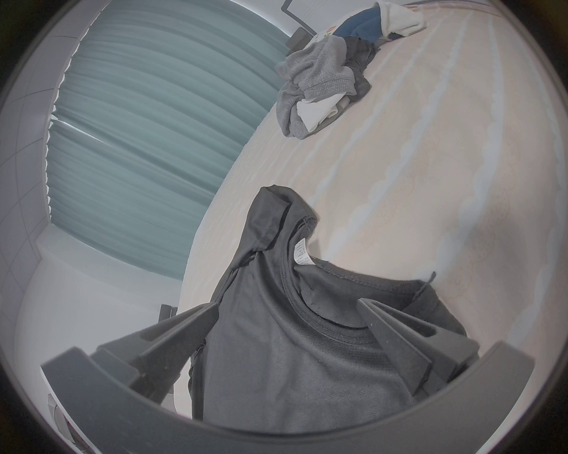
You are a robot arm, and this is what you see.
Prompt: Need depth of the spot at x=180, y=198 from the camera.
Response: approximately 1419 millimetres

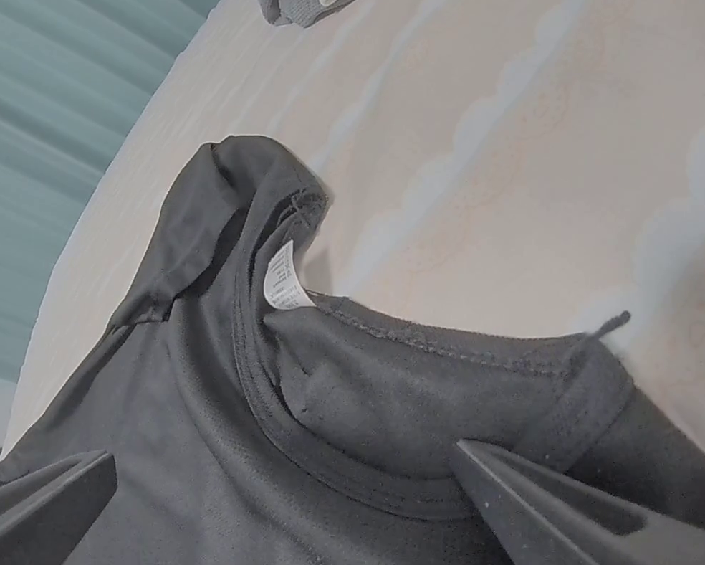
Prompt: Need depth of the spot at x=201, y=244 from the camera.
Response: approximately 201 millimetres

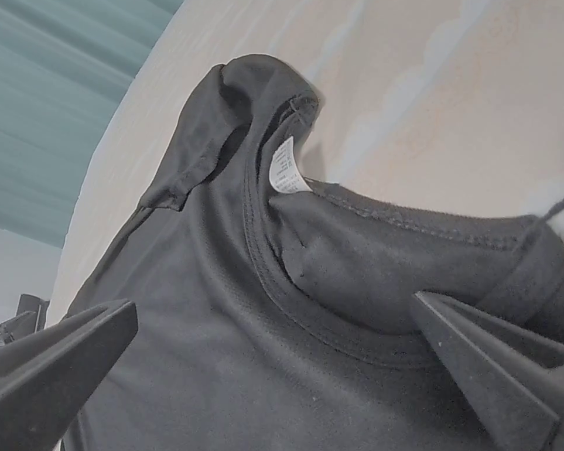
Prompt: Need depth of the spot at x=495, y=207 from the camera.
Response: approximately 84 millimetres

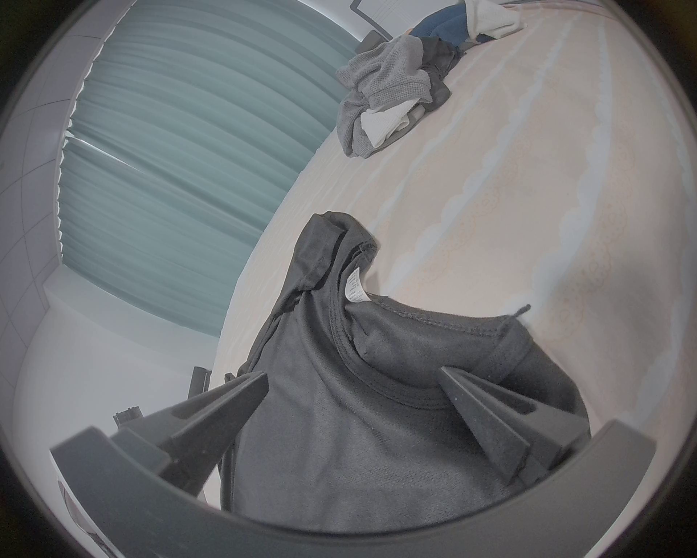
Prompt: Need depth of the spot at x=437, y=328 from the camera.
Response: approximately 96 millimetres

